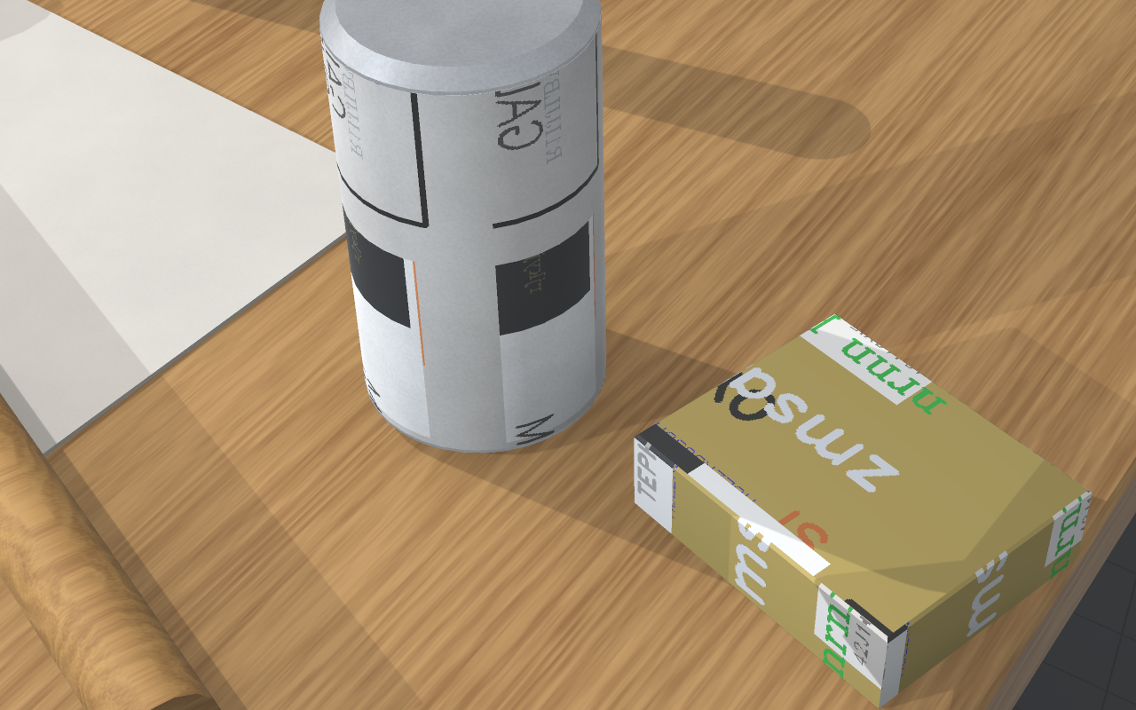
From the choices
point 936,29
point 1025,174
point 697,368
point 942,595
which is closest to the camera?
point 942,595

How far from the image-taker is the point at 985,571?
45.0 cm

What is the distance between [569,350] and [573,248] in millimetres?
32

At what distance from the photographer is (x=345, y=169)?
0.470 meters

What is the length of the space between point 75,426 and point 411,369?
3.86 inches

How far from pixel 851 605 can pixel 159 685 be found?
15.5cm

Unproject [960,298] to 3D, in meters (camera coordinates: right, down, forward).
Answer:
(0.112, -0.016, 0.557)

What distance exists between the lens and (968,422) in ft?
1.589

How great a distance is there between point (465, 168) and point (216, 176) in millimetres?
180

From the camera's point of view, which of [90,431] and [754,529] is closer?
[754,529]

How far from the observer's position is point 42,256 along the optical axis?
1.900 ft

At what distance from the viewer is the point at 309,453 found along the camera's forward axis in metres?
0.518

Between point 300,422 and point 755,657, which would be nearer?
point 755,657

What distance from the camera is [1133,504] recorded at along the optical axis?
52.3 centimetres

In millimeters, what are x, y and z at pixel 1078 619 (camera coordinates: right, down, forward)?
(251, 130, 959)

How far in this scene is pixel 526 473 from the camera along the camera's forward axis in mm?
510

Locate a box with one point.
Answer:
(859,505)

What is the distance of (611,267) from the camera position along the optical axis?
571 mm
